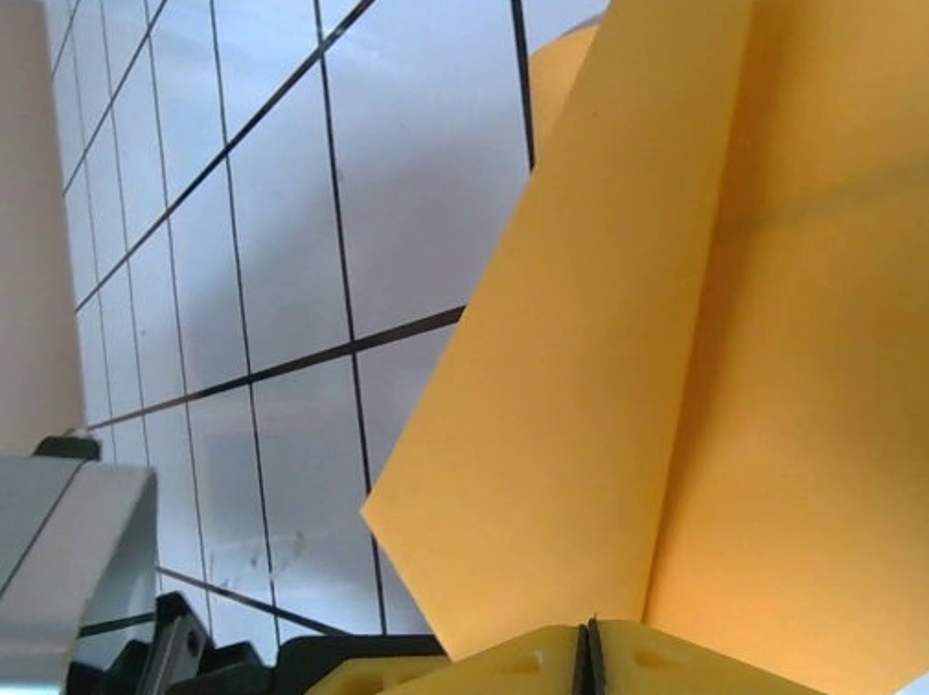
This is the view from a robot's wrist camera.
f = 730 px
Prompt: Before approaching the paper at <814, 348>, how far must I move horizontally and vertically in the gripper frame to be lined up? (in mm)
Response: 37 to the right and 26 up

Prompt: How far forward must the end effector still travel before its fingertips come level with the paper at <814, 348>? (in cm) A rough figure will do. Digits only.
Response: 4

